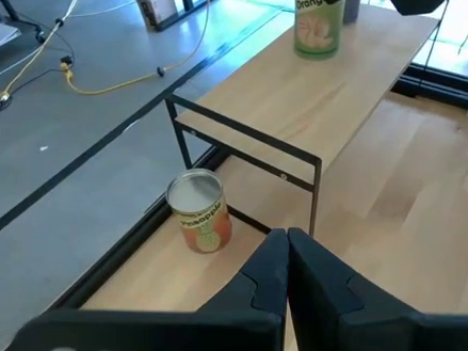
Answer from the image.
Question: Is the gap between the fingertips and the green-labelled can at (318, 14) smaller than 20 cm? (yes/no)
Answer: No

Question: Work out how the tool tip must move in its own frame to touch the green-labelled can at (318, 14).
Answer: Right by 7.8 cm / up by 11.0 cm / forward by 41.3 cm

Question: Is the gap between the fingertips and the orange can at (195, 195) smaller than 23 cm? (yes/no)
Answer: No

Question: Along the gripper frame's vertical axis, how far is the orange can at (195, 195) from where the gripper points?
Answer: Down by 10.1 cm

